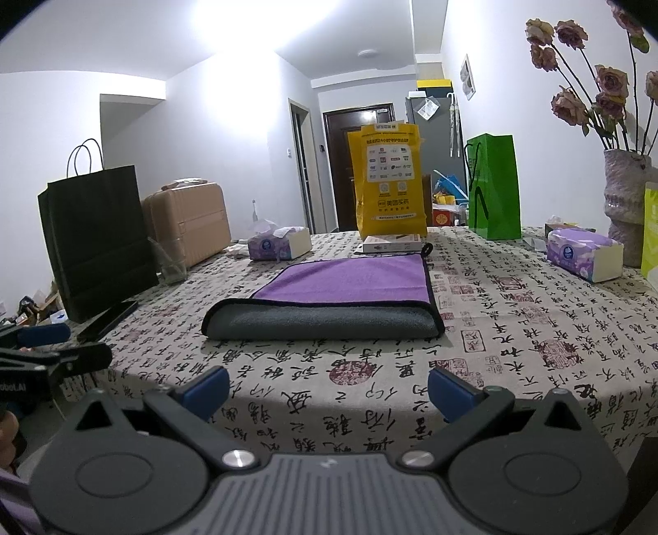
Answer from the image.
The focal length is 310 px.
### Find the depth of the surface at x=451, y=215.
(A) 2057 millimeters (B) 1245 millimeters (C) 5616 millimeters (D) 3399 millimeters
(A)

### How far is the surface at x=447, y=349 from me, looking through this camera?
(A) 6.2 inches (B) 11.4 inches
(B)

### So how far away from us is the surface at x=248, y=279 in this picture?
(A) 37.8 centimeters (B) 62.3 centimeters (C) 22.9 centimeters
(B)

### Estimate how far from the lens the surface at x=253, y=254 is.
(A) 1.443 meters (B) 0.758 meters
(B)

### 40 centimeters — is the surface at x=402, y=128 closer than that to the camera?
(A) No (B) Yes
(A)

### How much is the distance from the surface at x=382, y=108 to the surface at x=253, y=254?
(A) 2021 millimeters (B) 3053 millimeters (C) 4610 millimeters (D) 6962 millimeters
(C)

